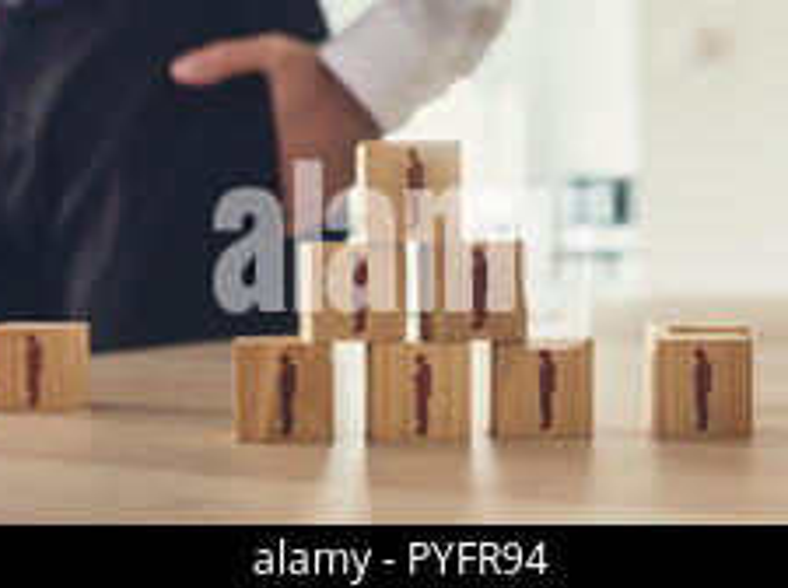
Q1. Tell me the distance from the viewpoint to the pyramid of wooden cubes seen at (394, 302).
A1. 80.5 centimetres

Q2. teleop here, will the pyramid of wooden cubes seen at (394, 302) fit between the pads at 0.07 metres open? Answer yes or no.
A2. no

